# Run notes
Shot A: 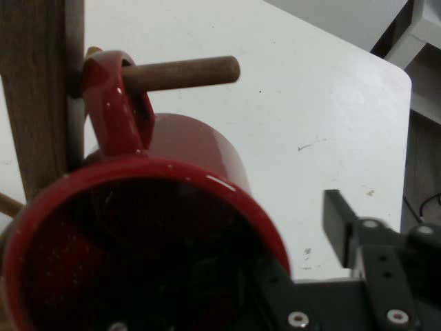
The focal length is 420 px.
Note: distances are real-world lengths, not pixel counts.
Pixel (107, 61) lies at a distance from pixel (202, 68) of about 3.5 cm.
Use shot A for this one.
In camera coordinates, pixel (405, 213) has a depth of 124.1 cm.
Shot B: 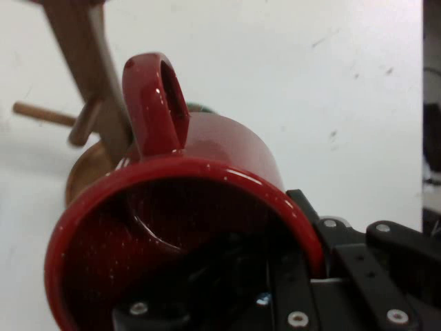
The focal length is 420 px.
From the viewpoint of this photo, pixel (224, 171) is 12.8 cm away.
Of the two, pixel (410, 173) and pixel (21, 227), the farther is pixel (410, 173).
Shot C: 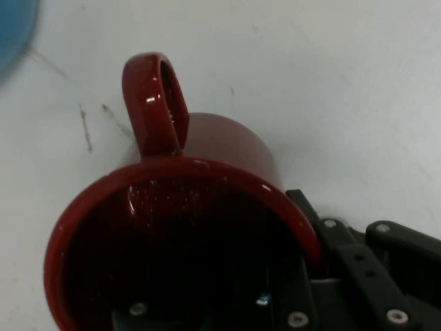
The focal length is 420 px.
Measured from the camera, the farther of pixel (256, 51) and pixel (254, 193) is pixel (256, 51).
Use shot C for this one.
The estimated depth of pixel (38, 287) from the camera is 26.0 cm.
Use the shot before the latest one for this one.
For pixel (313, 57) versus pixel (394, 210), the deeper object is pixel (313, 57).
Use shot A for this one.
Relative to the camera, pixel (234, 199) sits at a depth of 13.0 cm.
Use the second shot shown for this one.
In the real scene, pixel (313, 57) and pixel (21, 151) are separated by 37.3 cm, point to point.
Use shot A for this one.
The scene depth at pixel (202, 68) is 13.8 cm.
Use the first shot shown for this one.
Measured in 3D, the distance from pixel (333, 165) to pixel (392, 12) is 63.1 cm.
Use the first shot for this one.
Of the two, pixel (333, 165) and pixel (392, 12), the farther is pixel (392, 12).
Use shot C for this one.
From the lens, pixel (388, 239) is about 14.0 cm away.
